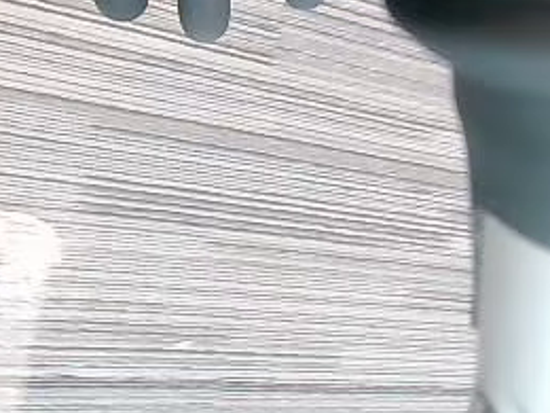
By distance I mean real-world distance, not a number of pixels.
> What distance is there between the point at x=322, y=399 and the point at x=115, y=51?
~400 mm
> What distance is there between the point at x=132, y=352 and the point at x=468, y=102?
~543 mm
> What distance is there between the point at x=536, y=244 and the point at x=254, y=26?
~546 mm
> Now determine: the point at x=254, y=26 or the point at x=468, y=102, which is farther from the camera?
the point at x=254, y=26
